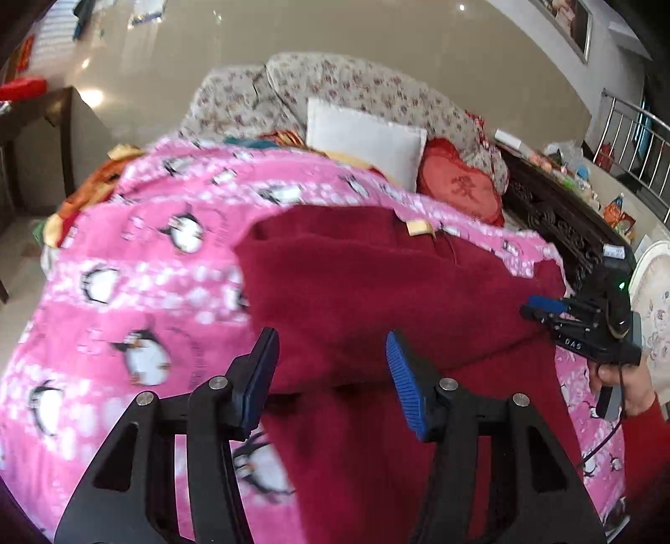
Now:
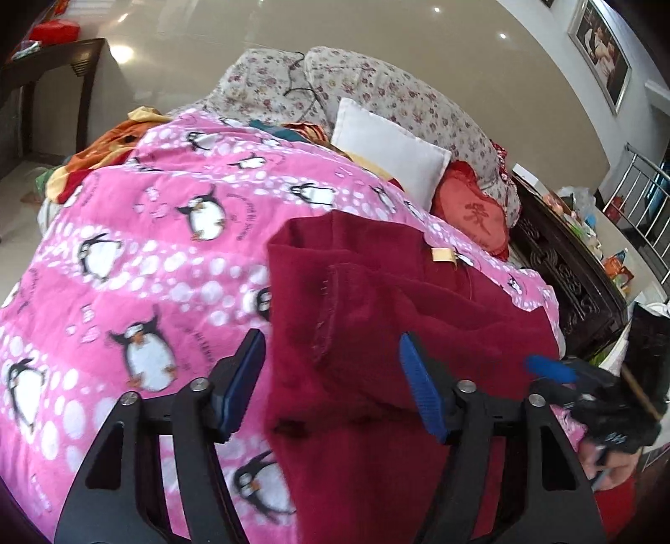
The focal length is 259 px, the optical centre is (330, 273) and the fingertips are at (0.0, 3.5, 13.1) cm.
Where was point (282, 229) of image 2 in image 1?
[249, 230]
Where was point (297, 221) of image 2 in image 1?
[263, 221]
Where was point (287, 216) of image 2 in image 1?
[256, 218]
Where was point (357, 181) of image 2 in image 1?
[325, 175]
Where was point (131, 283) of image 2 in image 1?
[129, 301]
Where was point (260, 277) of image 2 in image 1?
[238, 276]
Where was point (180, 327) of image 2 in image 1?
[171, 330]
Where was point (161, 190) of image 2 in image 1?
[144, 217]
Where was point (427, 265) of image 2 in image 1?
[402, 241]
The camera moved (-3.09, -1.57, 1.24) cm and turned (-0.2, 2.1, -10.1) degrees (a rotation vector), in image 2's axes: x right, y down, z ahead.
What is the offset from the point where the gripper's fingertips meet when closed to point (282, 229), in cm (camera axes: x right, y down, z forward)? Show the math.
Same point in image 1: (249, 230)
Lens distortion: too large to triangulate
Depth by eye ≈ 20.5 cm
Right of the camera ≈ -3.9 cm
Down from the camera ≈ -3.6 cm
Offset = (right, down, depth) - fingertips = (-3.9, -3.6, 20.5) - (0.0, 3.5, 13.1) = (-3.9, -7.1, 7.4) cm
Is that point where the fingertips would close? no
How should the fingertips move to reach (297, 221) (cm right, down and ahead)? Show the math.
Same point in image 1: (263, 221)
Lens distortion: small
Without the rotation = (263, 221) rotated by (0.2, -2.1, 10.1) degrees = (263, 208)
Shift in x = 263 - 297 = -34 px
Pixels from centre = 263 - 330 = -67 px
Depth = (focal length * move right - pixels from centre * move ahead) / shift = (259 * (-3.09) - (-67) * 1.24) / (-34) = (-800.31 - (-83.08)) / (-34) = -717.23 / (-34) = 21.1 cm
Right of the camera = (x - centre x) * depth / focal length = (297 - 330) * 21.1 / 259 = -2.7 cm
Down from the camera = (y - centre y) * depth / focal length = (221 - 273) * 21.1 / 259 = -4.2 cm
Offset = (right, down, depth) - fingertips = (-2.7, -4.2, 21.1) - (0.0, 3.5, 13.1) = (-2.7, -7.7, 8.0) cm
Is that point where the fingertips would close? no
